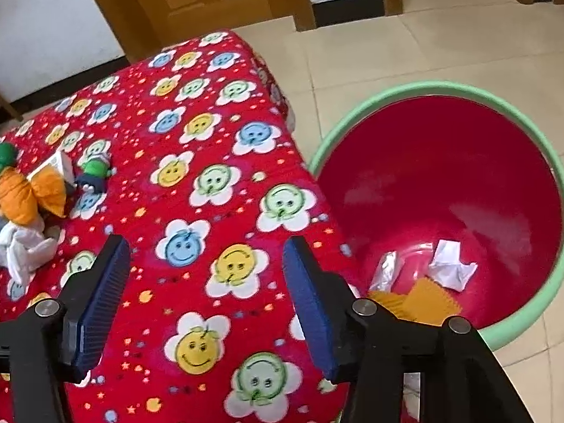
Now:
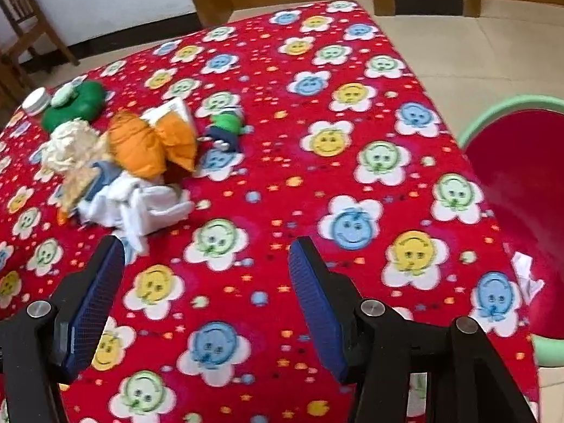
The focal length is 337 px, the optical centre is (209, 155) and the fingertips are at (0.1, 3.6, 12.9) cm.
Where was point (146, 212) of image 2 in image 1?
[24, 252]
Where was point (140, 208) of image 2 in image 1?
[16, 250]
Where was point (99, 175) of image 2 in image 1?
out of view
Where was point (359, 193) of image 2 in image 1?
[191, 215]
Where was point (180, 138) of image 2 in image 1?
[50, 189]
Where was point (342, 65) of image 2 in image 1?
[198, 98]
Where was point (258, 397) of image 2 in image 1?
[109, 395]
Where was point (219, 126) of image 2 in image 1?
[87, 173]
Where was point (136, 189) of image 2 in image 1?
[14, 234]
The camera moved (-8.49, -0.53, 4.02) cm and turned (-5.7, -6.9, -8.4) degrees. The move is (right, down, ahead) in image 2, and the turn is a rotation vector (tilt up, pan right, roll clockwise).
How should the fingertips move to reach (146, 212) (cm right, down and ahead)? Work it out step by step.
Match in image 1: (24, 252)
Lens distortion: too large to triangulate
Depth: about 20.7 cm
Right of the camera: about -4.0 cm
Down from the camera: about 3.6 cm
Offset = (right, down, depth) - fingertips = (-4.0, 3.6, 20.7) - (0.1, 3.6, 12.9) = (-4.1, 0.0, 7.8) cm
Between the fingers? no
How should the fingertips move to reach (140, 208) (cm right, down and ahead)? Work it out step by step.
Match in image 1: (16, 250)
Lens distortion: too large to triangulate
Depth: about 20.5 cm
Right of the camera = (x - centre x) * depth / focal length = (140 - 209) * 20.5 / 337 = -4.2 cm
Down from the camera = (y - centre y) * depth / focal length = (208 - 155) * 20.5 / 337 = 3.2 cm
Offset = (right, down, depth) - fingertips = (-4.2, 3.2, 20.5) - (0.1, 3.6, 12.9) = (-4.3, -0.4, 7.6) cm
Between the fingers? no
